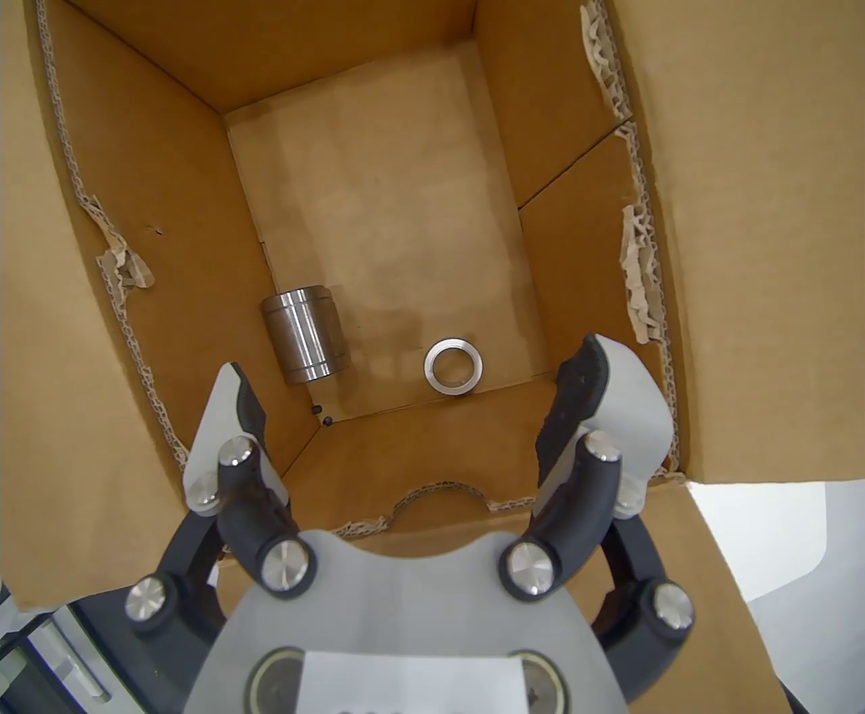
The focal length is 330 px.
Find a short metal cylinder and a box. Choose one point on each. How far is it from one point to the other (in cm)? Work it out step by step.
Short metal cylinder: pixel (301, 318), depth ≈ 24.2 cm
Box: pixel (463, 167), depth ≈ 25.8 cm
Gap across the image ≈ 17.7 cm
Depth gap = 25.8 - 24.2 = 1.6 cm
Total distance = √(gap across the image² + depth gap²) = √(17.7² + 1.6²) = 17.8 cm
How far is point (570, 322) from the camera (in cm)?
21.4
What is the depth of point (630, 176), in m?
0.119
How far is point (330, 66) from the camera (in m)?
0.238
